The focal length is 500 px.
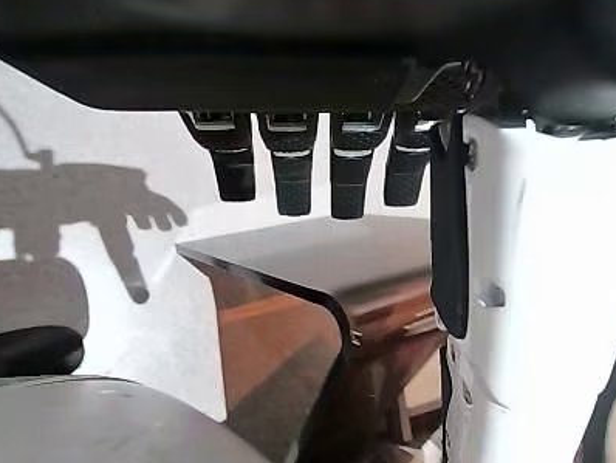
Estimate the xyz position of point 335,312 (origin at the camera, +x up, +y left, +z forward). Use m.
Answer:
(-0.052, -0.017, 0.316)

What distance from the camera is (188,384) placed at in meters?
0.59

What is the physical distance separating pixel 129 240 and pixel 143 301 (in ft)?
0.23

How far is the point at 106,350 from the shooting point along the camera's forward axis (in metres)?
0.56

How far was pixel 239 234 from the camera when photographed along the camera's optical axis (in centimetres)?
61.4

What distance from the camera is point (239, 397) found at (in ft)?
2.05

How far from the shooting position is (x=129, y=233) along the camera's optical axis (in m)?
0.58

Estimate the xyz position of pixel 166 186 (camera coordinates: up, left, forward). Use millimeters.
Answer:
(53, 169, 602)

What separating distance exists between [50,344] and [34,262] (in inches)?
3.64

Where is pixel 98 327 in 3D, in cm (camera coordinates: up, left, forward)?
(-10.6, 23.1, 55.5)

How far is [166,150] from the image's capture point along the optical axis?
1.988 feet

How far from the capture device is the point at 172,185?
0.61 m

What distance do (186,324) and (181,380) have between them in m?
0.07

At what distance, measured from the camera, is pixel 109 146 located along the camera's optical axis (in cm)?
57.6

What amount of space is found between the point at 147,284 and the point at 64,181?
14.2cm

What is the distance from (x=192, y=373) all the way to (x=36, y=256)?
0.709ft

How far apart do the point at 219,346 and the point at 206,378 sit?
0.04m

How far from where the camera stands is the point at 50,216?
54.2 centimetres
